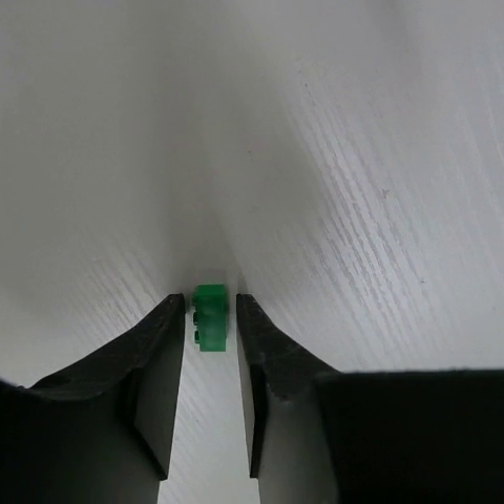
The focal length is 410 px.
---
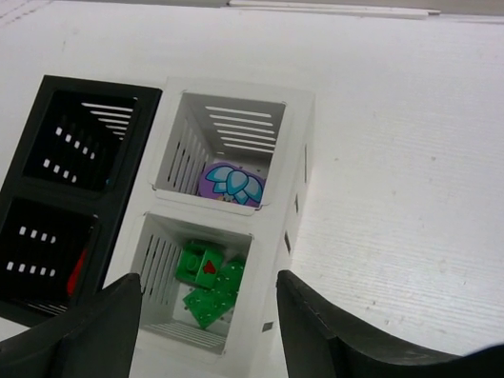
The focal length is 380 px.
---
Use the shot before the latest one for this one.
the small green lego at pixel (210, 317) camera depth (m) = 0.14
